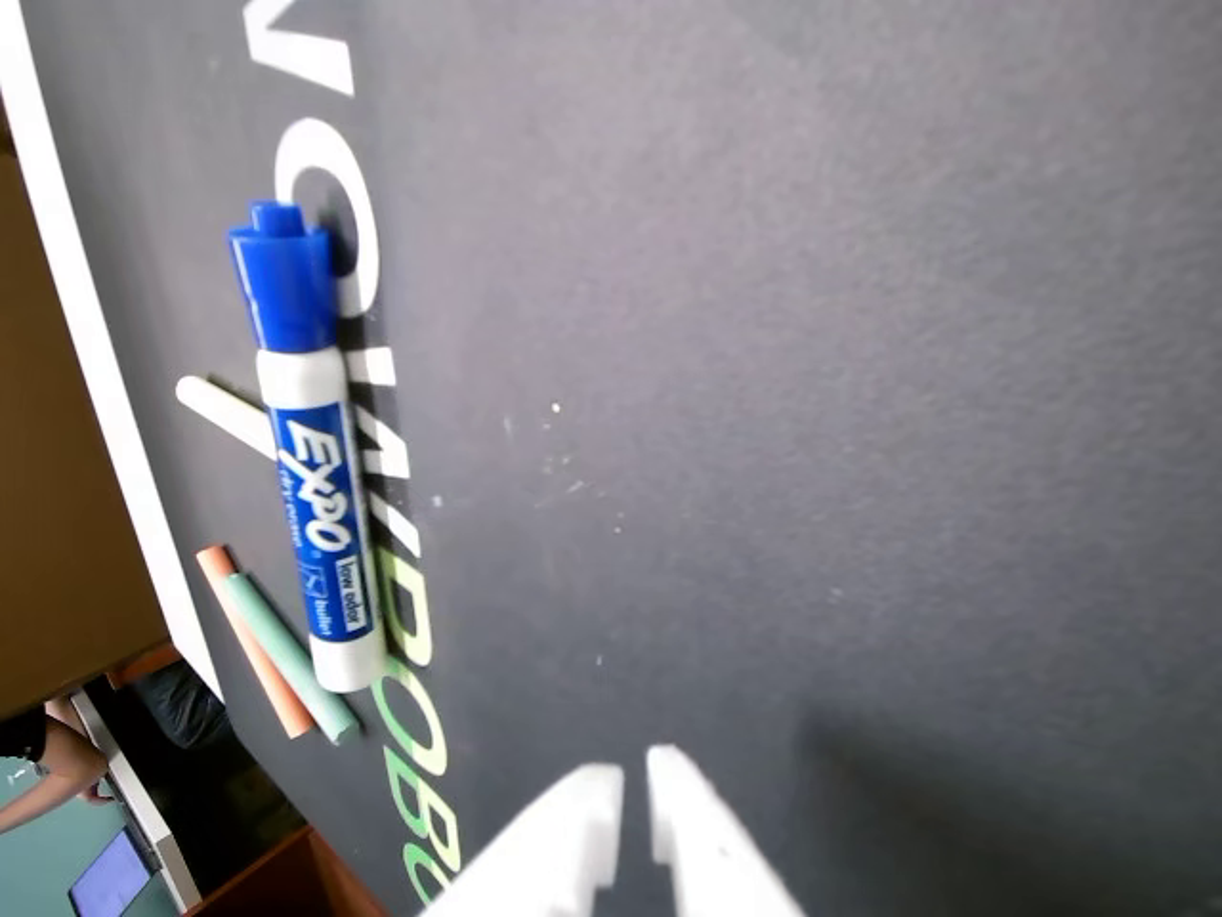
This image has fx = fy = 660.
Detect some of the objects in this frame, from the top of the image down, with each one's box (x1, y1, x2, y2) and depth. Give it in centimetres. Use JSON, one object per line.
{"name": "orange chalk stick", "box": [197, 544, 315, 739], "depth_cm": 25.7}
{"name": "green chalk stick", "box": [223, 573, 361, 745], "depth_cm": 21.9}

